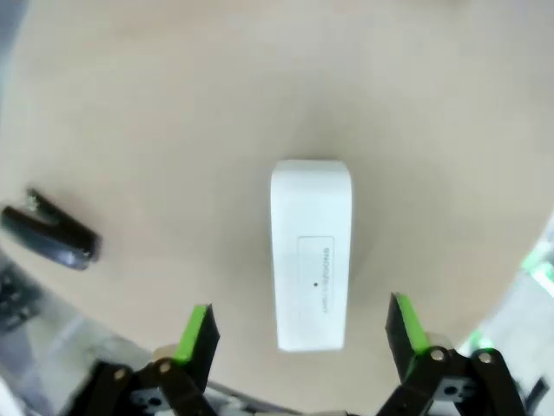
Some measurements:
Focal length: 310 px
> Where along the depth axis is the spot at (x=94, y=235), counting from the camera in cm? Just the number.
29.1
> Where along the depth axis is the box at pixel (x=311, y=252), counting from the camera in cm? Just the number.
18.6
> Where along the depth axis is the spot at (x=143, y=150), counting from the camera in cm? Just the number.
25.7
> Where along the depth axis is the spot at (x=194, y=353), counting from the camera in cm? Just the number.
10.3
> Where along the depth axis is the spot at (x=267, y=214), counting from the camera in cm? Just the number.
26.2
> Where along the depth axis is the spot at (x=100, y=273), counting from the camera in cm? Just the number.
30.7
